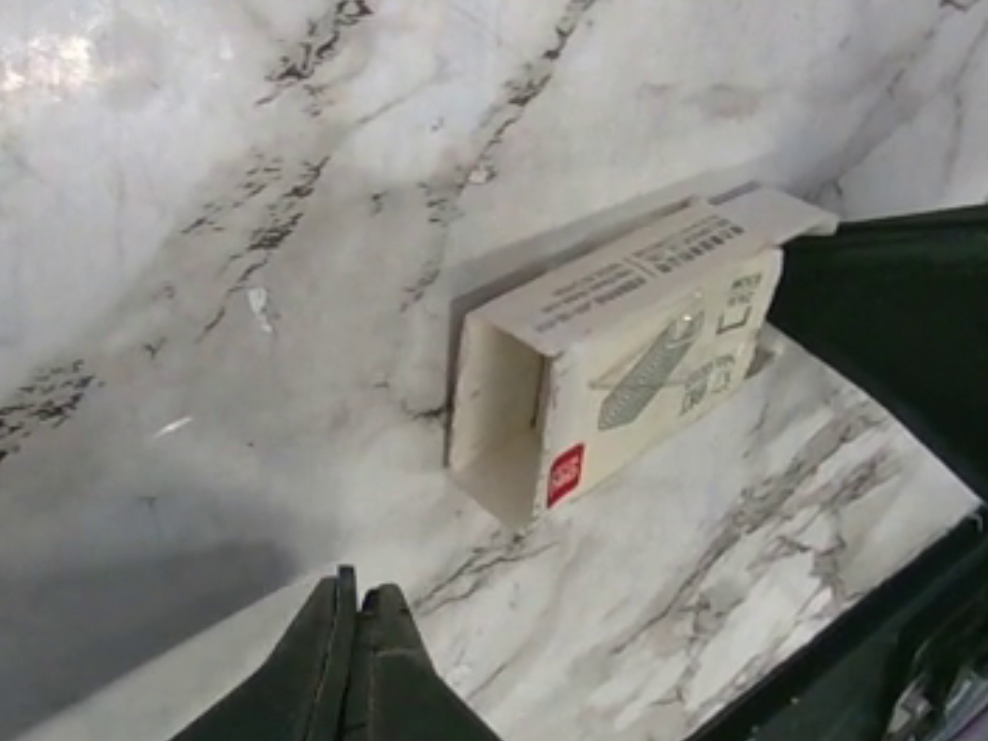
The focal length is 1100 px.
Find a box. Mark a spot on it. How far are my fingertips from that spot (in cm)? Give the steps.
Where the fingertips would meet: at (358, 604), depth ≈ 14.9 cm
Box: at (618, 346), depth ≈ 15.1 cm
Ahead = object depth - fingertip depth = 15.1 - 14.9 = 0.2 cm
Right of the fingertips ≈ 3.6 cm
Down from the fingertips ≈ -3.5 cm
Straight-line distance = √(ahead² + right² + down²) = √(0.2² + 3.6² + (-3.5)²) = 5.0 cm
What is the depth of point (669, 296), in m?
0.16
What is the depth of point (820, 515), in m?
0.29
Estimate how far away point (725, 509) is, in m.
0.25
